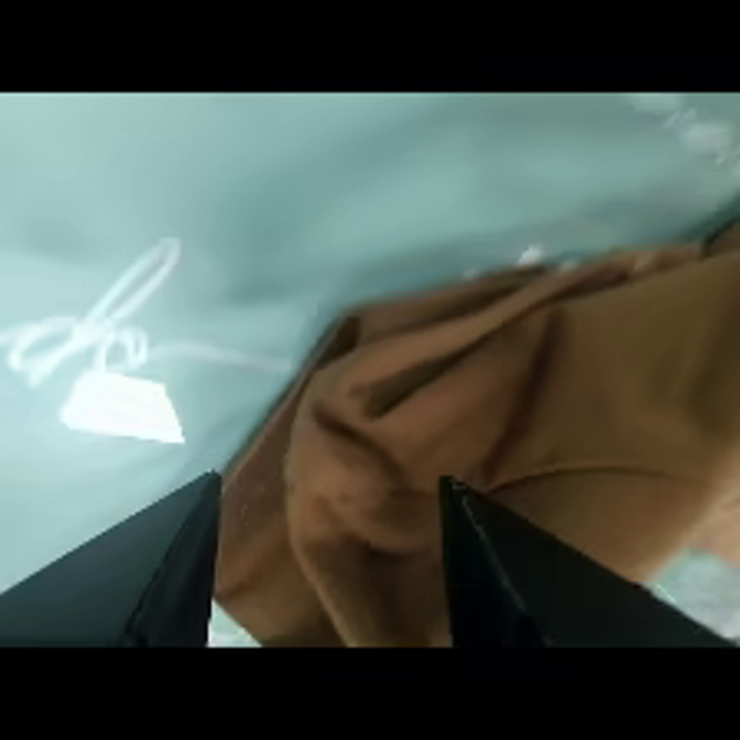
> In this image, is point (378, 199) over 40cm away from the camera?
No.
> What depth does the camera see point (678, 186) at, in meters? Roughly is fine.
0.27m.
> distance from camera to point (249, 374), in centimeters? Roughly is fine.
22cm.
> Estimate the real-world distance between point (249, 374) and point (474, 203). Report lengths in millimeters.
80mm.
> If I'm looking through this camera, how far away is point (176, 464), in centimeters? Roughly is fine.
22cm.
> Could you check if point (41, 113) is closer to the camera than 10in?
Yes.
